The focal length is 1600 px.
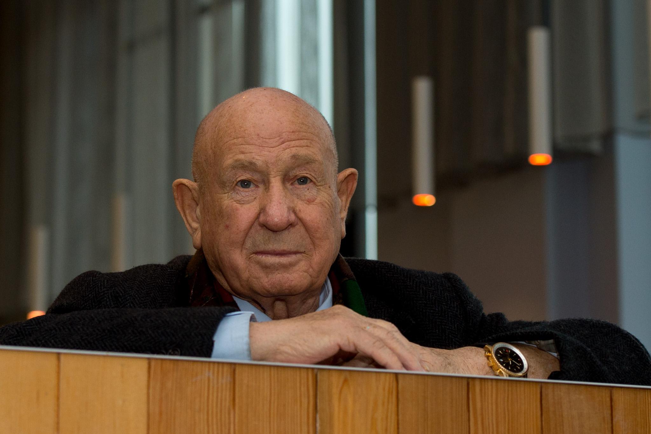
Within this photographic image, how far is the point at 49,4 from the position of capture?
1555cm

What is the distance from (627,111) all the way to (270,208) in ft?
13.1

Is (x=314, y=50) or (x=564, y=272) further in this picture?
(x=314, y=50)

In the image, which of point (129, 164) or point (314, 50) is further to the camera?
point (129, 164)

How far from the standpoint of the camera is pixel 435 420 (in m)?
2.05

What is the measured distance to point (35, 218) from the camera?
14.7 meters

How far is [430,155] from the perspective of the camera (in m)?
7.64

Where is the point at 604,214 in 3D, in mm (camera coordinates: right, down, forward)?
(1293, -13, 7445)

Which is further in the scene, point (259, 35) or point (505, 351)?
point (259, 35)

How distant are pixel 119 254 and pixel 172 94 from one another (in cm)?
179

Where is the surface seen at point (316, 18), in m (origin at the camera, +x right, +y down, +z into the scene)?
(-0.06, -1.28, 10.35)

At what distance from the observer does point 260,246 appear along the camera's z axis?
3.42m

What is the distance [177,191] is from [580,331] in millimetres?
1023

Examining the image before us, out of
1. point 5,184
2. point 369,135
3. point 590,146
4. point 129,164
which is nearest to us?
point 590,146

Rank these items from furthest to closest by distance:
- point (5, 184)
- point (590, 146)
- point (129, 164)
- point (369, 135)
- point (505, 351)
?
point (5, 184), point (129, 164), point (369, 135), point (590, 146), point (505, 351)

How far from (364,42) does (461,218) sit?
1643 millimetres

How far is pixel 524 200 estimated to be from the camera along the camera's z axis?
8.01 meters

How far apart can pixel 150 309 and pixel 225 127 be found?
37.2 inches

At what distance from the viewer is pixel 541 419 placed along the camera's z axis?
6.95 feet

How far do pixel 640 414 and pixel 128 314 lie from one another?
35.8 inches

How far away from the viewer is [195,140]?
3822 millimetres

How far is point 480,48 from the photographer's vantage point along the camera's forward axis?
26.9 feet

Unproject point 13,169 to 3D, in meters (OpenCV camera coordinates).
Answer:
(-3.04, -0.47, 15.66)
